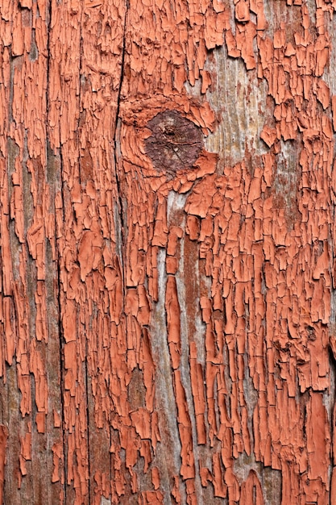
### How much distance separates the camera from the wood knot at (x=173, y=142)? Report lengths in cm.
approximately 34.2cm

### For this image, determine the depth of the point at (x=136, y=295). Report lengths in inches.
approximately 13.6in

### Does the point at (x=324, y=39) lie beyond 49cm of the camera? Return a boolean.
false

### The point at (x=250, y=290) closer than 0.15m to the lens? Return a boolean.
false

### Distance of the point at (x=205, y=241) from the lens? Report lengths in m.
approximately 0.344m

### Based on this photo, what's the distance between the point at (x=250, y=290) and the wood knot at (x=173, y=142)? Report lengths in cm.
approximately 6.9cm

